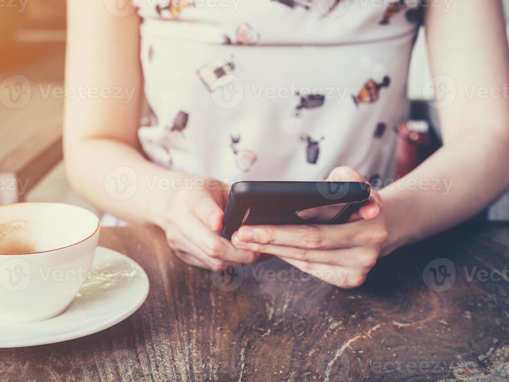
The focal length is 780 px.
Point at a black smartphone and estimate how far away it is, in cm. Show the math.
Pixel: (291, 203)
Opposite edges: (224, 209), (368, 196)
Span in the image = sqrt((368 - 224)^2 + (209 - 196)^2) = 145 px
Physical span: about 12.5 cm
Distance = focal length * physical span / span in the image = 780 * 12.5 / 145 = 67.2 cm
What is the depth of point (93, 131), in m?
1.004
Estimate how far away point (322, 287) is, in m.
0.768
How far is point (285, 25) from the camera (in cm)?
96.5
